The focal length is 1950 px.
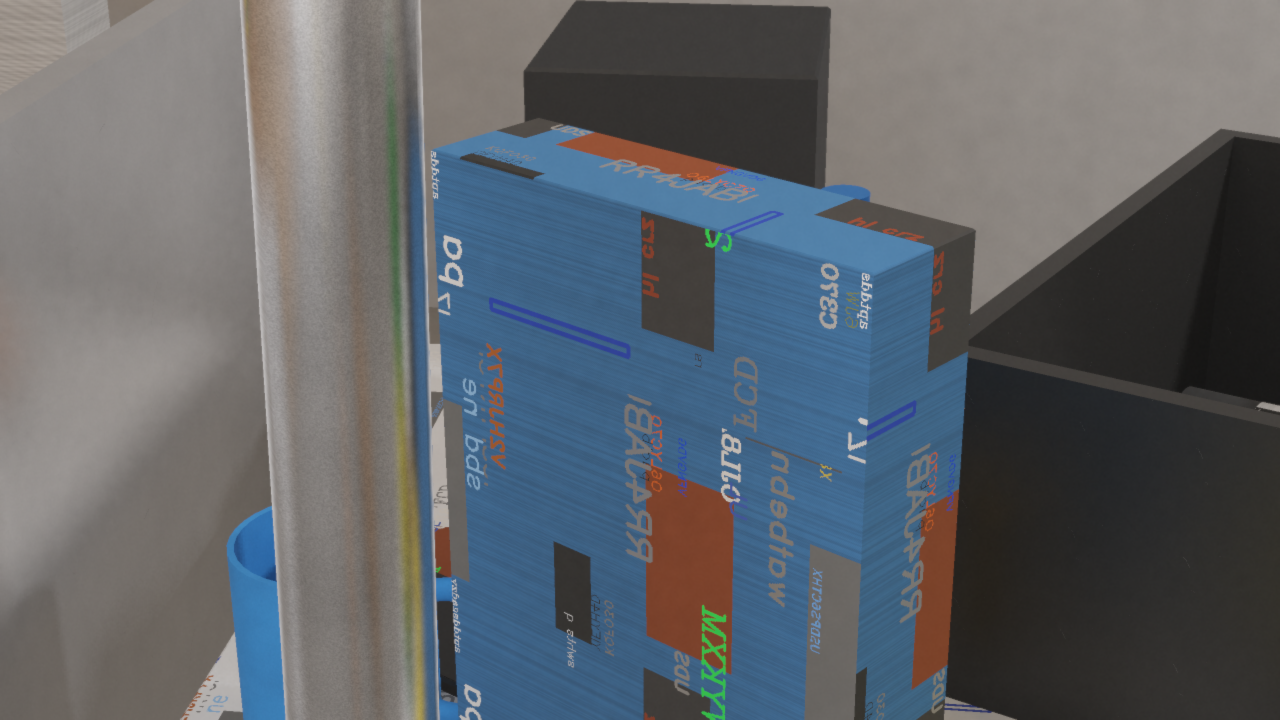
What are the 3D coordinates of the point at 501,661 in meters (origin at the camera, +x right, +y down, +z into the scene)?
(-0.055, 0.120, 0.777)

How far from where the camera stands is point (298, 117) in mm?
478

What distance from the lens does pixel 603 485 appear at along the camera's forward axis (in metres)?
0.704

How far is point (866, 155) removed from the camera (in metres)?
3.264

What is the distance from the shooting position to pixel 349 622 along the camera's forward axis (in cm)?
53.4

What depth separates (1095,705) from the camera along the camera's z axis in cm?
85.8

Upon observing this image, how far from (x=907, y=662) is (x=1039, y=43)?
2.603 metres

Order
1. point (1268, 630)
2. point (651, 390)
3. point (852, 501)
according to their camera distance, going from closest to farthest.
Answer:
point (852, 501) → point (651, 390) → point (1268, 630)

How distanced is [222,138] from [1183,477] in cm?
57.3

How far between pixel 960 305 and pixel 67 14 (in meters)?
1.526

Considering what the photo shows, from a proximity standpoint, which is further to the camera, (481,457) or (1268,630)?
(1268,630)

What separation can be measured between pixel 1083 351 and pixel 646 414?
0.383 metres

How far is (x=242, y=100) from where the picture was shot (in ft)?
3.706

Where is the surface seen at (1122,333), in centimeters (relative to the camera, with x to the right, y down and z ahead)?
(25.6, -1.4, 103.7)

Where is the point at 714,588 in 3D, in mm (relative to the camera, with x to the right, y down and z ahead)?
(26, 80, 680)

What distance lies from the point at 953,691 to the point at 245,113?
0.532 meters

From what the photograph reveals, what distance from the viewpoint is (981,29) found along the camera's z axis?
3.148 meters

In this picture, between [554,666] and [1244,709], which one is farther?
[1244,709]

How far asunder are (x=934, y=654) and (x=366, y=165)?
0.994 feet

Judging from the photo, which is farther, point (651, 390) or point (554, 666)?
point (554, 666)

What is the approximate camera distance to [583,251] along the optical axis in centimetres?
67.5

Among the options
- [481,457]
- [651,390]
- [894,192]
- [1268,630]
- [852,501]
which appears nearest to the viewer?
[852,501]

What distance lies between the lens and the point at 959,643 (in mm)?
887
